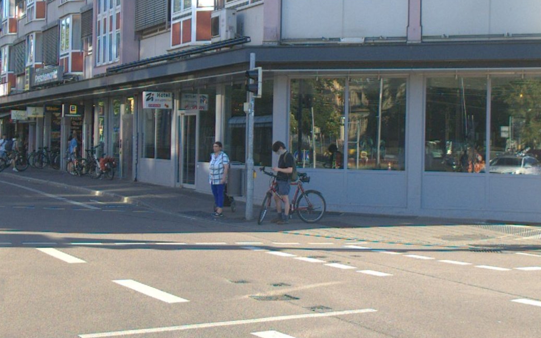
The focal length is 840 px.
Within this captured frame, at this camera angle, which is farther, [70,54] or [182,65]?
[70,54]

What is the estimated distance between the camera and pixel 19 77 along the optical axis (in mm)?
46876

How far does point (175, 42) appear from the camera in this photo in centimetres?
2521

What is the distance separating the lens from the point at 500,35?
18.7m

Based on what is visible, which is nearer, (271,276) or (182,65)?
(271,276)

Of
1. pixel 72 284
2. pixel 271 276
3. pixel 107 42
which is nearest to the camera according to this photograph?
pixel 72 284

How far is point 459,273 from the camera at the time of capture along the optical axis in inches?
436

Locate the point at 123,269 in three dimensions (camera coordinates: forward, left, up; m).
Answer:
(10.27, 1.80, -1.17)

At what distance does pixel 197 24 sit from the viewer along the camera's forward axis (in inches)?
944

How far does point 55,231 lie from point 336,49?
7.90 meters

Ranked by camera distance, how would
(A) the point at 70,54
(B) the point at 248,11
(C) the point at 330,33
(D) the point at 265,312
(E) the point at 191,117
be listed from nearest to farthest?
1. (D) the point at 265,312
2. (C) the point at 330,33
3. (B) the point at 248,11
4. (E) the point at 191,117
5. (A) the point at 70,54

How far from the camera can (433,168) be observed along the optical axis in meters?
19.8

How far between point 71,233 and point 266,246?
3.32 metres

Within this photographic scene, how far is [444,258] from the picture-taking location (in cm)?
1255

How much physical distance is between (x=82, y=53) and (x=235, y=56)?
16889 millimetres

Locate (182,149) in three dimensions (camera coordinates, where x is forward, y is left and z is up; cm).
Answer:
(2594, 271, 56)

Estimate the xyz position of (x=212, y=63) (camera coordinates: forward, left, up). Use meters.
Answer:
(21.32, 1.49, 2.56)

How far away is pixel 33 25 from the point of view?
41593 mm

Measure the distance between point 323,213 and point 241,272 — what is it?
25.8 ft

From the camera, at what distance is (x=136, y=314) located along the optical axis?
294 inches

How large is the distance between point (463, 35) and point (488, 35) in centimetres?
52

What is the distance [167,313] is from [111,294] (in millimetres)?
1167

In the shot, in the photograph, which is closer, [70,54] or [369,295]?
[369,295]
